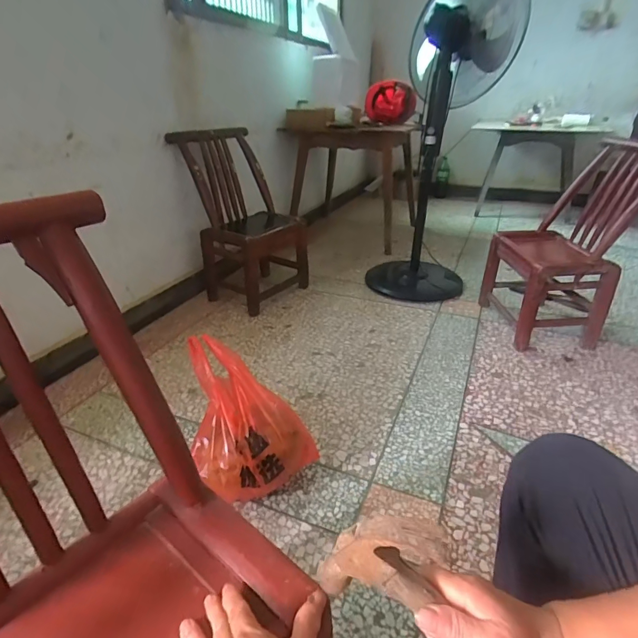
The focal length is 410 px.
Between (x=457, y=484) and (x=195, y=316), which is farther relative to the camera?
(x=195, y=316)

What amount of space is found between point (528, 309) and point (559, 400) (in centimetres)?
30.5

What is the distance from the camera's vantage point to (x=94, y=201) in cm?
44.1

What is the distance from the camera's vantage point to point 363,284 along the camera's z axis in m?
1.761

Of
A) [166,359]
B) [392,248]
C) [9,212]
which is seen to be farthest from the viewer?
[392,248]

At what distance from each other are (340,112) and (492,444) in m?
1.438

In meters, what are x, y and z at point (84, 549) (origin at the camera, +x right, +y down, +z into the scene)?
(-0.258, 0.254, 0.447)

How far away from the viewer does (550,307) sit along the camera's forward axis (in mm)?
1546

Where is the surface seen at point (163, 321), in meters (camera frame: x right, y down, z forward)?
(-0.568, 0.009, 1.480)

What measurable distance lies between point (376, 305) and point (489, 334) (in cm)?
42.7

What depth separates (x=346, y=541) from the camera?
1.084ft

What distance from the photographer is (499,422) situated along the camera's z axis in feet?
3.467

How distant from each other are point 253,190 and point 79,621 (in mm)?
1493

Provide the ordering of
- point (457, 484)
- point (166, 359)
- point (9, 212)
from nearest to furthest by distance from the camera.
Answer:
point (9, 212)
point (457, 484)
point (166, 359)

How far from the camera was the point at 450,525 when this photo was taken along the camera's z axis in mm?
807

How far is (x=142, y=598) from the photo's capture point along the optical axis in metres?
0.414

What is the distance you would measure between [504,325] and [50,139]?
1.514m

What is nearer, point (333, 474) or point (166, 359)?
point (333, 474)

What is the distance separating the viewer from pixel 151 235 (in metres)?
1.408

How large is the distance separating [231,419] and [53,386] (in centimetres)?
66.1

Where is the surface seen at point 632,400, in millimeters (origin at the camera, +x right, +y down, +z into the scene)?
(854, 223, 1106)

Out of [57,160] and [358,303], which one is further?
[358,303]

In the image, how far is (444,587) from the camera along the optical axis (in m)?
0.336
